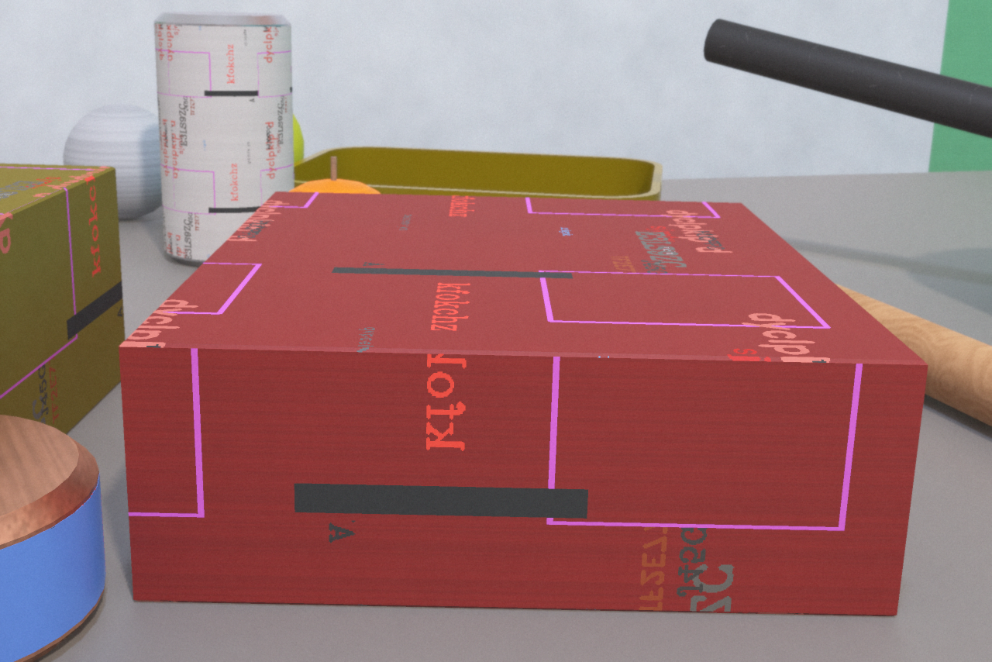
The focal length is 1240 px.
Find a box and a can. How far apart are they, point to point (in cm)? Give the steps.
Box: at (518, 414), depth ≈ 27.5 cm
Can: at (221, 123), depth ≈ 59.2 cm
Gap in the image plane ≈ 18.0 cm
Depth gap = 59.2 - 27.5 = 31.7 cm
Straight-line distance = √(gap in the image plane² + depth gap²) = √(18.0² + 31.7²) = 36.5 cm
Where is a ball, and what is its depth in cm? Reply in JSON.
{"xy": [122, 149], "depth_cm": 69.7}
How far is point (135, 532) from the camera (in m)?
0.28
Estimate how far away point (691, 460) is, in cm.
27.8
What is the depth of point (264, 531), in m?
0.28
